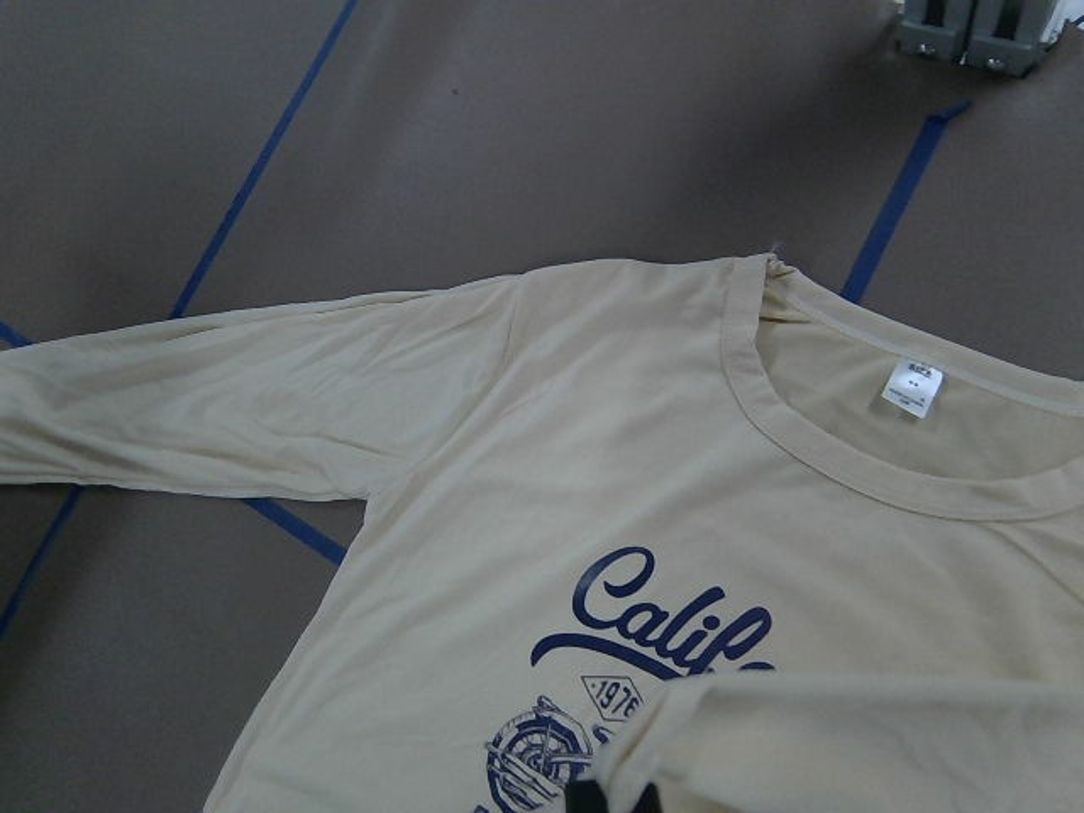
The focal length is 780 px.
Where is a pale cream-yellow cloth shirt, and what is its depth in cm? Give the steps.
Pixel: (641, 475)
Endpoints: (519, 275), (589, 768)
Apparent size = √((589 − 519)² + (768 − 275)²) = 498 px
Actual size ≈ 26.0 cm
Depth = focal length × actual size ÷ apparent size = 780 × 26.0 ÷ 498 = 40.7 cm
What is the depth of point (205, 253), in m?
0.54
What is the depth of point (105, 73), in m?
0.63
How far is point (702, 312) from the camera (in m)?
0.41
